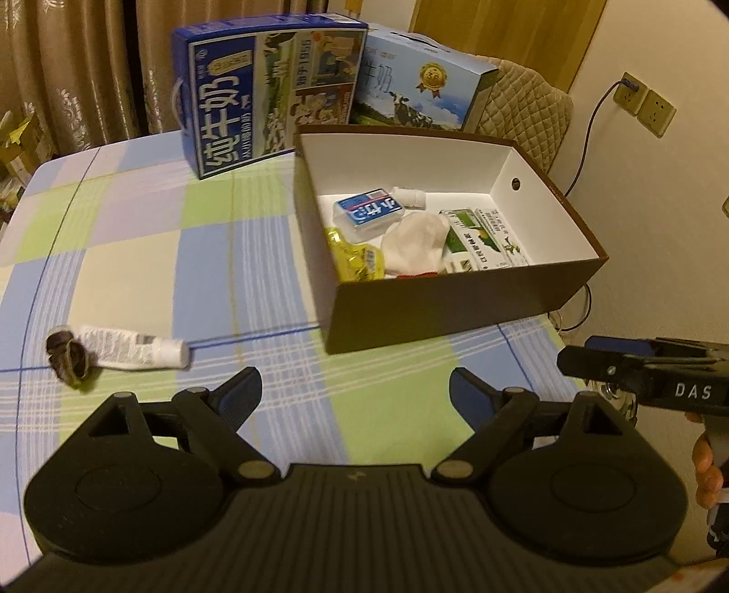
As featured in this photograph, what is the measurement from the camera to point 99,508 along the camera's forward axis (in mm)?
39

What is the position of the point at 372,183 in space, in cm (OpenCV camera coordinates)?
(2.4, -15.6, 47.8)

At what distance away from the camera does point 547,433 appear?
84mm

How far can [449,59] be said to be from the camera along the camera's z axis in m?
0.421

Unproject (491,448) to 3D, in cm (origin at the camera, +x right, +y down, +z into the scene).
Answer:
(3.0, 3.5, 6.7)

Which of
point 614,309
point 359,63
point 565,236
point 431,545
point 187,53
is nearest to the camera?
point 431,545

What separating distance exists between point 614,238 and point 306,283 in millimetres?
784

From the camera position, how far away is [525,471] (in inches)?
2.19

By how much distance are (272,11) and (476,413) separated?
141.5 cm

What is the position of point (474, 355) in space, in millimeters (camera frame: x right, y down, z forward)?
(134, 71, 365)

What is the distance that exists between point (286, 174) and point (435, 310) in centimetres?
32.4

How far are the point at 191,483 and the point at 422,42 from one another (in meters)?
0.632

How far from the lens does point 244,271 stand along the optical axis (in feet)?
1.250

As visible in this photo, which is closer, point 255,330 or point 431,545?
point 431,545

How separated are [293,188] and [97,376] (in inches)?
13.83

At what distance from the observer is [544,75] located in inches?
24.96

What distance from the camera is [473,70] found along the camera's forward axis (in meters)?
0.411

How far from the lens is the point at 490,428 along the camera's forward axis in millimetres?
76

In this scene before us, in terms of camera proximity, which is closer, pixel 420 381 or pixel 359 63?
pixel 420 381

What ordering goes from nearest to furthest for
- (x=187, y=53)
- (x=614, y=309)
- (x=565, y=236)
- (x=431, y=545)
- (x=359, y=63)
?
(x=431, y=545) < (x=187, y=53) < (x=565, y=236) < (x=359, y=63) < (x=614, y=309)

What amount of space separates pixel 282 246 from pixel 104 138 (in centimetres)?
142.1

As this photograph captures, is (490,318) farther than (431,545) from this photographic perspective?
Yes

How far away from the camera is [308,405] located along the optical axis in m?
0.304
